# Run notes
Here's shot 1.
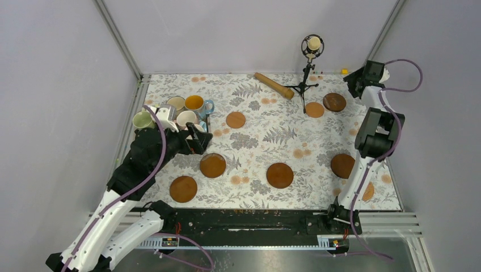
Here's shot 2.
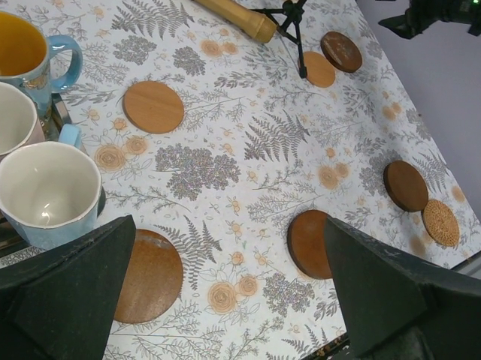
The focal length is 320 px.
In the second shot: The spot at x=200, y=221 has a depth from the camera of 44.8 centimetres.
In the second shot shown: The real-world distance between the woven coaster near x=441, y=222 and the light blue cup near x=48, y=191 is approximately 70.2 centimetres.
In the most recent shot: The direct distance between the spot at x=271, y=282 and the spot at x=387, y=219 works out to 28.0 centimetres.
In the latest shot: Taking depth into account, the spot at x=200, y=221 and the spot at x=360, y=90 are 50.2 centimetres apart.
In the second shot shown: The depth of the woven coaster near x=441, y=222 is 66.6 centimetres.
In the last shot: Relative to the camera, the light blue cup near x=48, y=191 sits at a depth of 30.8 centimetres.
